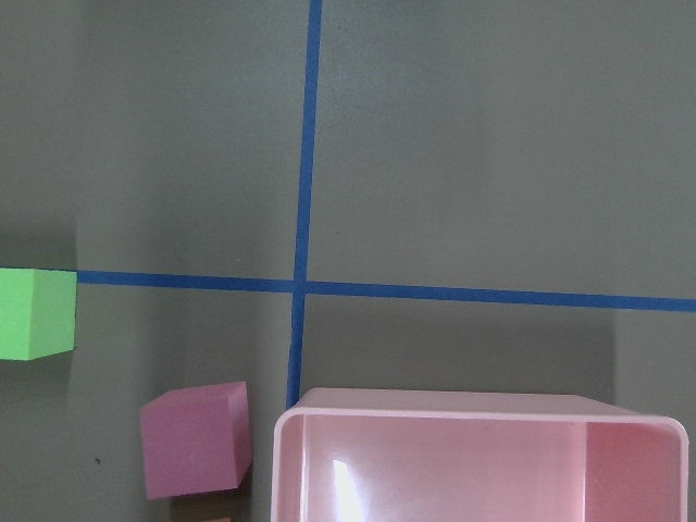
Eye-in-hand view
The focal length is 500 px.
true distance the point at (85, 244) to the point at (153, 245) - 5 centimeters
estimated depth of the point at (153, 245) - 40 centimeters
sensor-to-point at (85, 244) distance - 40 centimeters
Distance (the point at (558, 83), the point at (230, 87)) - 27 centimeters
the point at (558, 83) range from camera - 42 centimeters
